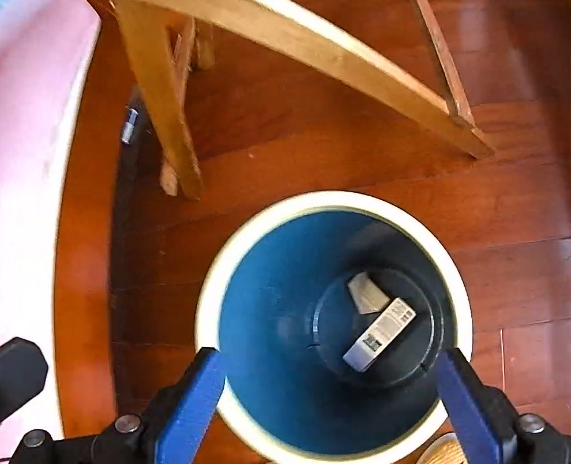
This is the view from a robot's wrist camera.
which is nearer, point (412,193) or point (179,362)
point (412,193)
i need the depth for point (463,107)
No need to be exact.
around 389 mm
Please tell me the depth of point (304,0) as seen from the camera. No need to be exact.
around 683 mm
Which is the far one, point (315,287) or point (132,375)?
point (132,375)
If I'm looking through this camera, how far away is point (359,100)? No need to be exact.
around 585 mm
